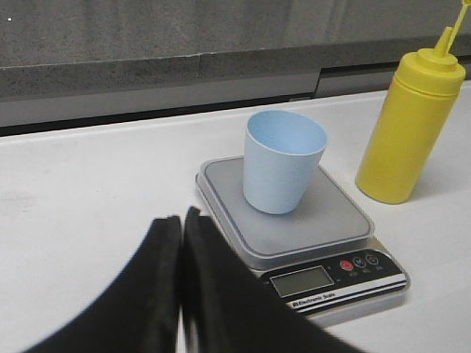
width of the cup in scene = 65 millimetres.
